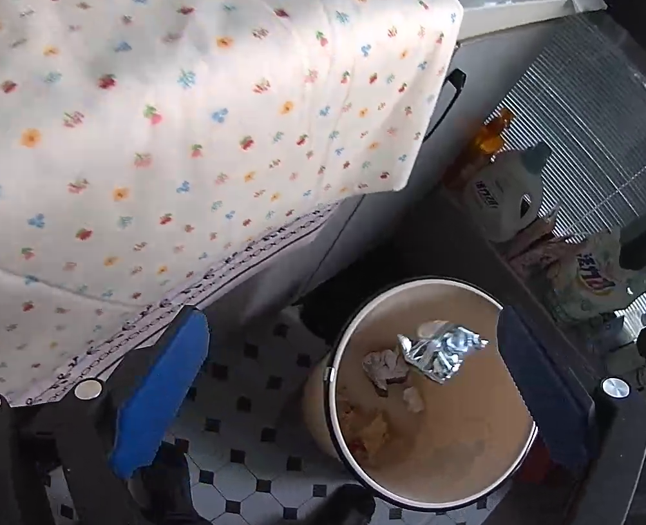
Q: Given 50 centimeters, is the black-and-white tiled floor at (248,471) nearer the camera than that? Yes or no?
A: no
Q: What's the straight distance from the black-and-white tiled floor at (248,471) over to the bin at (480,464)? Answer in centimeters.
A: A string stretched from the black-and-white tiled floor at (248,471) to the bin at (480,464) would measure 68.7 centimeters.
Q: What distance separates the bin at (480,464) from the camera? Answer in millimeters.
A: Along the camera's viewing axis, the bin at (480,464) is 377 millimeters out.
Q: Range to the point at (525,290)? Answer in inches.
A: The point at (525,290) sits 32.9 inches from the camera.
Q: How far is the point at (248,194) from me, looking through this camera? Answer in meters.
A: Looking through the camera, the point at (248,194) is about 0.230 meters away.
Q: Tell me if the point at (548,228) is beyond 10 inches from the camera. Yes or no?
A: yes
